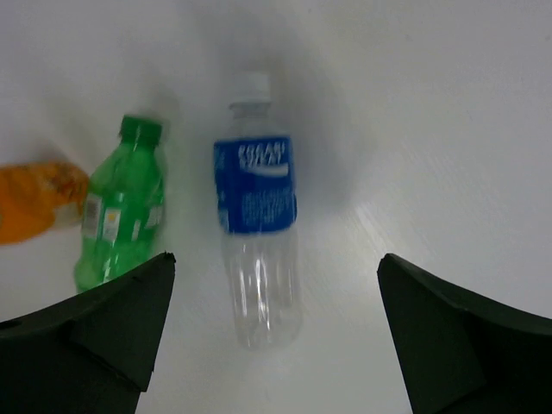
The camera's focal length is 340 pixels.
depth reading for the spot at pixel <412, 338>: 112 mm.
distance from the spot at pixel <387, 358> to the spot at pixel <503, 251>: 144 mm.
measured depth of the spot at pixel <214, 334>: 331 mm.
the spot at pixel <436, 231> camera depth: 298 mm.
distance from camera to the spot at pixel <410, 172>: 290 mm.
